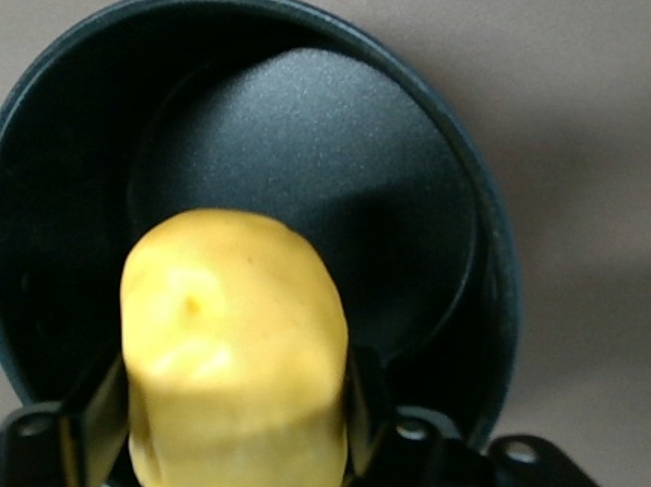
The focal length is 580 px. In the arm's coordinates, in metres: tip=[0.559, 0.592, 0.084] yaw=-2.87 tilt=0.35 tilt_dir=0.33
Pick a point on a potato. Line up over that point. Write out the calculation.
Potato: pixel (233, 361)
Spot straight below the gripper: (242, 373)
Error right in the image ≈ 0.010 m
Error up in the image ≈ 0.018 m
Image right, in the arm's axes = (cos(yaw), sin(yaw)) = (cos(-2.87), sin(-2.87)) = (-0.963, -0.268)
Image up, in the arm's axes = (-sin(yaw), cos(yaw)) = (0.268, -0.963)
Move = error right · image right + error up · image up = 0.010 · (-0.963, -0.268) + 0.018 · (0.268, -0.963) = (-0.005, -0.020) m
Goal = tip + move = (0.559, 0.592) + (-0.005, -0.020) = (0.554, 0.572) m
Length of the move = √((-0.005)² + (-0.020)²) = 0.021 m
Lined up before the move (within 0.02 m)? 0.021 ≥ 0.02, so no
